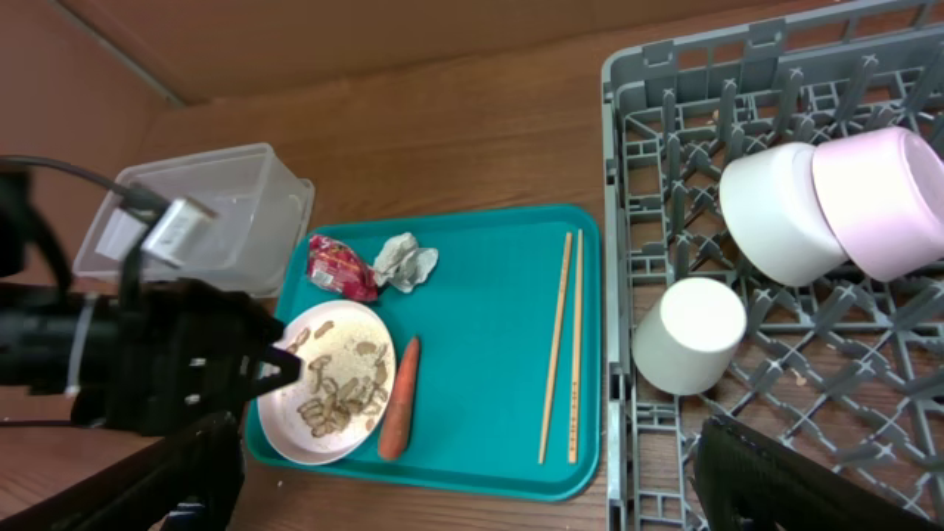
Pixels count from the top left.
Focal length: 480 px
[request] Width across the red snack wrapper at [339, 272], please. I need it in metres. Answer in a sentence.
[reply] The true width of the red snack wrapper at [339, 272] is 0.057 m.
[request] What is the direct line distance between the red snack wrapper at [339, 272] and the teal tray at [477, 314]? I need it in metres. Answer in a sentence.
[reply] The straight-line distance between the red snack wrapper at [339, 272] and the teal tray at [477, 314] is 0.194 m.
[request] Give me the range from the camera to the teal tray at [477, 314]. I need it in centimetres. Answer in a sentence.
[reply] Measured from the camera, the teal tray at [477, 314] is 53.3 cm away.
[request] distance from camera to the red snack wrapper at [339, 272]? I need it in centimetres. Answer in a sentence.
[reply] The distance from the camera to the red snack wrapper at [339, 272] is 60.9 cm.
